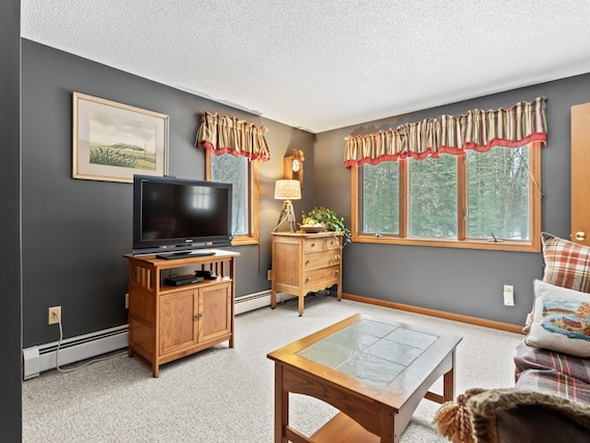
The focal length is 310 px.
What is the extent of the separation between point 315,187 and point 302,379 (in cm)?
349

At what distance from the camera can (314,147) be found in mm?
4631

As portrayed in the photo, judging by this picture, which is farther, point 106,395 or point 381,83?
point 381,83

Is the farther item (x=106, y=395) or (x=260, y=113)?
(x=260, y=113)

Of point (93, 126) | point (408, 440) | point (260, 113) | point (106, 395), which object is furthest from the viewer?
point (260, 113)

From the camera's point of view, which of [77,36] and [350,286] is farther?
[350,286]

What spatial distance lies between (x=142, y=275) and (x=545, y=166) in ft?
11.9

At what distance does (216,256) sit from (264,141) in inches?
67.5

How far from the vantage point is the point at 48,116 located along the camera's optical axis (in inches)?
89.3

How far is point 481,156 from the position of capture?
3.27 metres

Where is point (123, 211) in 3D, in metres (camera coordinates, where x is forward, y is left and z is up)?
(2.66, 1.46, 0.09)

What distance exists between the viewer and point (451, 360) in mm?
1667

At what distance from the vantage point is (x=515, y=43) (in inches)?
88.4

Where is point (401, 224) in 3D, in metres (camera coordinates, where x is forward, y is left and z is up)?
(3.79, -1.29, -0.04)

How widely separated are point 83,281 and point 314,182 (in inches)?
123

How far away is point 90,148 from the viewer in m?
2.45

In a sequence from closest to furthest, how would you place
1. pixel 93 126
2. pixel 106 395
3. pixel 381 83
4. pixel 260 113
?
1. pixel 106 395
2. pixel 93 126
3. pixel 381 83
4. pixel 260 113

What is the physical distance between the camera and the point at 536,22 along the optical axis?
6.60 feet

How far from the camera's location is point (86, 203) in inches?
96.4

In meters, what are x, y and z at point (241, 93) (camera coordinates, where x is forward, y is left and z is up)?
(3.14, 0.54, 1.28)

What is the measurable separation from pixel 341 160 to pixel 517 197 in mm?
2082

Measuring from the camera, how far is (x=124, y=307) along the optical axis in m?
2.64

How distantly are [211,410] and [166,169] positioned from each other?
2.07m
